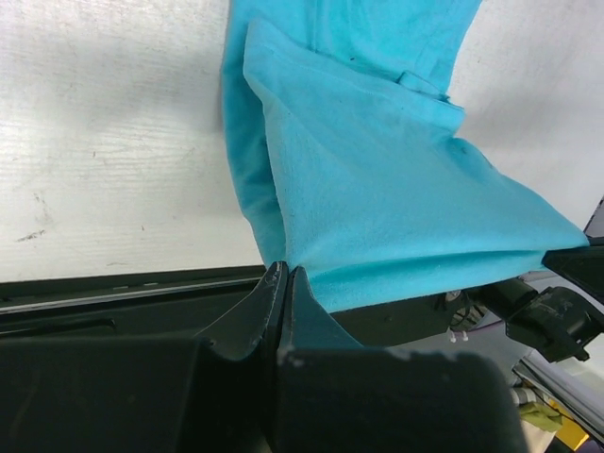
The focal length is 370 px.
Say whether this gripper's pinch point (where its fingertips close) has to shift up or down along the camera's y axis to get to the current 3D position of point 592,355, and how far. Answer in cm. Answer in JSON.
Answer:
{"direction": "down", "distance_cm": 12.6}

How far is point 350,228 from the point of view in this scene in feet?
0.549

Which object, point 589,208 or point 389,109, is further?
point 589,208

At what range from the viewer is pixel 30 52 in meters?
0.213

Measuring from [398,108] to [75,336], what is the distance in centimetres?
33.4

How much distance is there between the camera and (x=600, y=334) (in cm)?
42.8

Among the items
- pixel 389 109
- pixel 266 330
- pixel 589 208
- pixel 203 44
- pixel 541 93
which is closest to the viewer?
pixel 266 330

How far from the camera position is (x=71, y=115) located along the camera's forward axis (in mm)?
236

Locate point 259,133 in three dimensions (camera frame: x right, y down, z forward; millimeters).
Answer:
(-30, -72, 276)

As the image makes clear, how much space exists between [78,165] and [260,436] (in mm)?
245

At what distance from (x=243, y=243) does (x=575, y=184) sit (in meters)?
0.517

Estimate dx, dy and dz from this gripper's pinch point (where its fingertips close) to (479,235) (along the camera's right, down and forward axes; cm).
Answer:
(11.1, -1.4, 6.9)

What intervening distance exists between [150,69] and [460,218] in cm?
21.9

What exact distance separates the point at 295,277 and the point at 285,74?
19.3cm

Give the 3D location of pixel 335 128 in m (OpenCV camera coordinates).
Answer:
(0.026, -0.075, 0.272)

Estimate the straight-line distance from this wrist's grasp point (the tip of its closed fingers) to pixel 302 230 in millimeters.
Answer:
19

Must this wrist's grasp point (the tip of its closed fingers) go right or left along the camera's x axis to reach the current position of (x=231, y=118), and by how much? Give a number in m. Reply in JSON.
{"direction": "left", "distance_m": 0.045}

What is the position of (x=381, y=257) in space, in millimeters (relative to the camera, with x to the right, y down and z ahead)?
(39, 13, 179)

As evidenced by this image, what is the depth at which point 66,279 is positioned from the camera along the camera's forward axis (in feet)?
0.932

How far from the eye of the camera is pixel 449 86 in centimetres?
36.1

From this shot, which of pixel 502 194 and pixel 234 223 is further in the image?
pixel 234 223

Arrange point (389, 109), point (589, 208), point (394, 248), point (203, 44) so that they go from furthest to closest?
1. point (589, 208)
2. point (389, 109)
3. point (203, 44)
4. point (394, 248)

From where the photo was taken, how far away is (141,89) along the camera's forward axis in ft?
0.810

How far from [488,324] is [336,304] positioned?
0.545 m

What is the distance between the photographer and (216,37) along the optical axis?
25.3 cm

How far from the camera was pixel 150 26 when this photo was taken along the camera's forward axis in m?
0.233

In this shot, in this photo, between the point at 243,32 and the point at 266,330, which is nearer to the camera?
the point at 266,330
